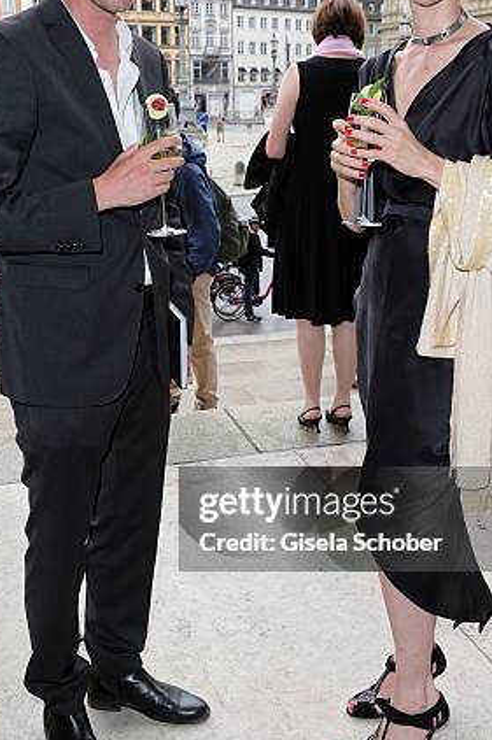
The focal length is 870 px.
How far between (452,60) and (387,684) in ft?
5.12

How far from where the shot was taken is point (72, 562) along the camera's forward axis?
2094mm

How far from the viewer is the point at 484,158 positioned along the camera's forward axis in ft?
5.85

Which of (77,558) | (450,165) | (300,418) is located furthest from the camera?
(300,418)

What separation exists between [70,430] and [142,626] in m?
0.70

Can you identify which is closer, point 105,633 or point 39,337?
point 39,337

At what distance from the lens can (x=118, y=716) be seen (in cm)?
241

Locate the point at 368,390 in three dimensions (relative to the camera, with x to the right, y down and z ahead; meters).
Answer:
(0.30, 0.05, 2.12)

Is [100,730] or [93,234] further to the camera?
[100,730]

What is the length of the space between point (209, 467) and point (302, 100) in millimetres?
1696

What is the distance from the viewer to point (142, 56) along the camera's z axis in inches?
83.8

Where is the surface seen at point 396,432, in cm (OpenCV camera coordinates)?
(35, 14, 203)

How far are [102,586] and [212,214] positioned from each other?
2642 millimetres

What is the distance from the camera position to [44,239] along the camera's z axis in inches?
71.6

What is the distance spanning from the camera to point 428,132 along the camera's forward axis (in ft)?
6.19

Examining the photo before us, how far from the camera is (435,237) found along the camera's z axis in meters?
1.85

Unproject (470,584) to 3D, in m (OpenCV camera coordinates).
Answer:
(0.54, 0.51, 2.11)

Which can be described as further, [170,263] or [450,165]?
[170,263]

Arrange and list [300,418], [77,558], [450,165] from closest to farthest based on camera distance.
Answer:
[450,165] → [77,558] → [300,418]

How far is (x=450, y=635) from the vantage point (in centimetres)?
269

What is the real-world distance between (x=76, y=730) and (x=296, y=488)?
1728 mm

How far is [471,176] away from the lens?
1.77 metres

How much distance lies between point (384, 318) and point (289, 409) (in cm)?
250
